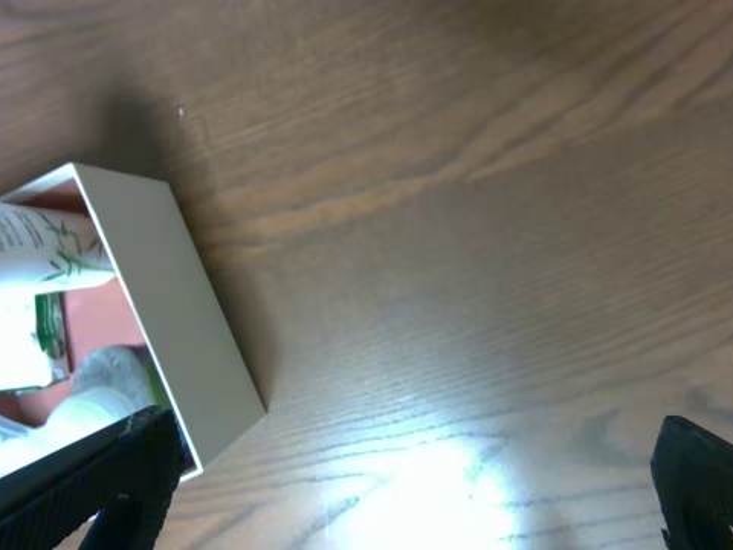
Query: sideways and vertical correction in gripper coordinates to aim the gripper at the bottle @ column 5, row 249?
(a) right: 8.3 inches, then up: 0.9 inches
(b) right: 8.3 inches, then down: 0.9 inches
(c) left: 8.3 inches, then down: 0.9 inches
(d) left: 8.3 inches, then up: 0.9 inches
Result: (c)
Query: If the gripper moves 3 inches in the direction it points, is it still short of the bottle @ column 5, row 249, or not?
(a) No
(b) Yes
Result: (b)
